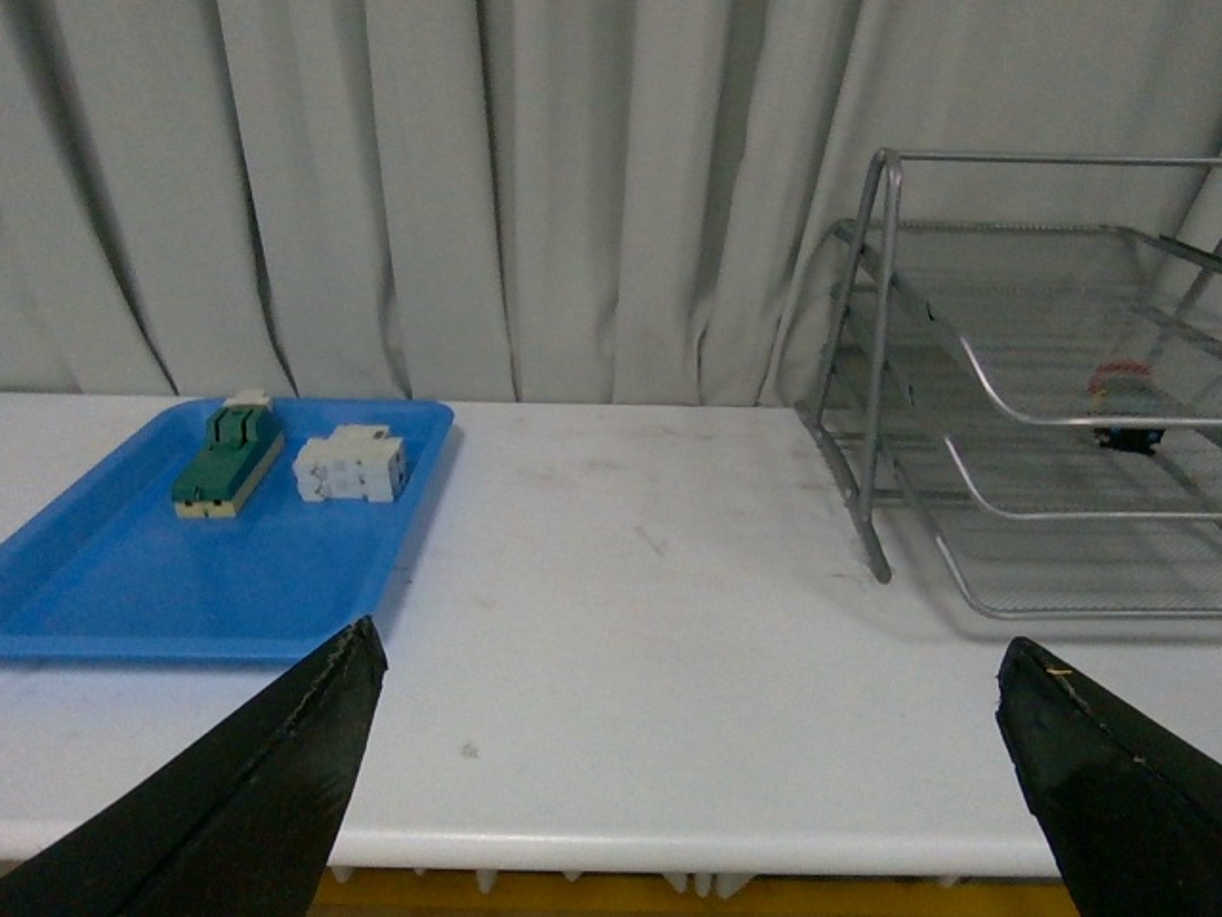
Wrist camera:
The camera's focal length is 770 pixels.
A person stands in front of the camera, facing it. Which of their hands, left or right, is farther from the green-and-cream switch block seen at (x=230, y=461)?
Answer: left
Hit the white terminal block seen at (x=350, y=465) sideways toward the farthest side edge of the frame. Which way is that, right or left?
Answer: right
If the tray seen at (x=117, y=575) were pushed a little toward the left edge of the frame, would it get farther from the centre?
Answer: yes
